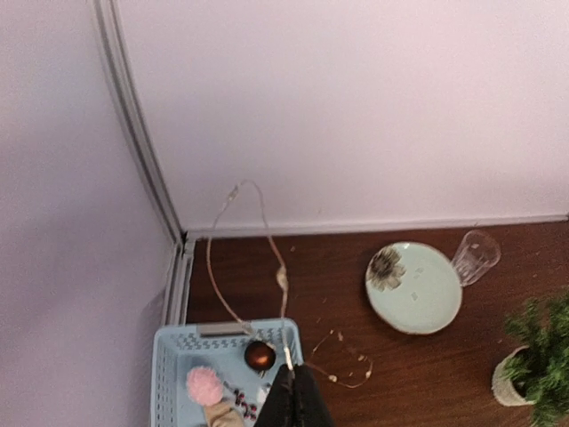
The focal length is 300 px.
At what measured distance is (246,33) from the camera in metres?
0.351

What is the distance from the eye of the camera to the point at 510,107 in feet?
1.452

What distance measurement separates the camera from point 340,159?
20.77 inches

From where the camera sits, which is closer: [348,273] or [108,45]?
[108,45]

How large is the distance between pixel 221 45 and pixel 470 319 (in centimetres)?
63.2

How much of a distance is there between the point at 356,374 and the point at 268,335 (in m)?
0.158

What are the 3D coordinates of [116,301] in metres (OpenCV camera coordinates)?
(-0.250, 0.111, 0.364)

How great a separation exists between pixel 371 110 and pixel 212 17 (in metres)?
0.283

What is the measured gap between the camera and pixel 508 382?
13.82 inches

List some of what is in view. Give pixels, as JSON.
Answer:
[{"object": "thin pale wire strand", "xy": [282, 278]}]

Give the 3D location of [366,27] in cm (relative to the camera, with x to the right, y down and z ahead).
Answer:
(10.4, -27.4, 35.2)

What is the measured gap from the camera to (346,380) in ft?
1.400

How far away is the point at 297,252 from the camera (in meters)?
0.589

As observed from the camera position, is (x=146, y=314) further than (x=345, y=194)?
No

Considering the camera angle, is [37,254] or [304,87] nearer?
[37,254]

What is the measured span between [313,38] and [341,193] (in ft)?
1.010

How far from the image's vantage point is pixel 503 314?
0.490 metres

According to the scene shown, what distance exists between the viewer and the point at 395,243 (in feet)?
2.005
